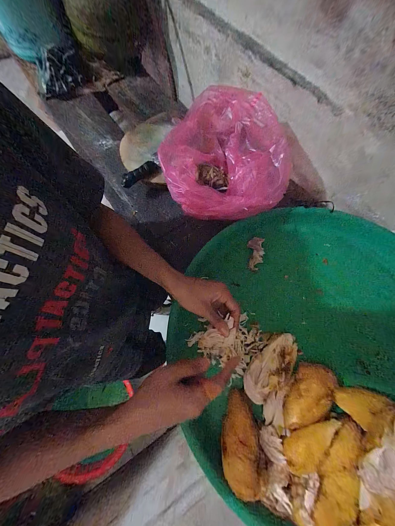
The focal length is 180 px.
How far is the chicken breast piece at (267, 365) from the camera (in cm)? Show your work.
Endpoints: (295, 342), (245, 393)
True size: about 13.5 cm
Size in the image = sqrt((295 - 245)^2 + (393 - 342)^2) = 71 px
Depth = focal length * true size / size in the image = 180 * 13.5 / 71 = 34.2 cm
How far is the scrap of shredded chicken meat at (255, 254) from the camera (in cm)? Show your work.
Endpoints: (255, 236), (256, 271)
True size: about 8.2 cm
Size in the image = sqrt((256 - 255)^2 + (271 - 236)^2) = 35 px
Depth = focal length * true size / size in the image = 180 * 8.2 / 35 = 42.2 cm
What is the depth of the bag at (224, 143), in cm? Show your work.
Endpoints: (157, 152), (290, 152)
True size: about 32.3 cm
Size in the image = 290 - 157 = 133 px
Depth = focal length * true size / size in the image = 180 * 32.3 / 133 = 43.7 cm
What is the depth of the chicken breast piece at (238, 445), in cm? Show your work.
Endpoints: (239, 389), (241, 500)
True size: about 18.4 cm
Size in the image = sqrt((241 - 239)^2 + (500 - 389)^2) = 111 px
Depth = focal length * true size / size in the image = 180 * 18.4 / 111 = 29.8 cm
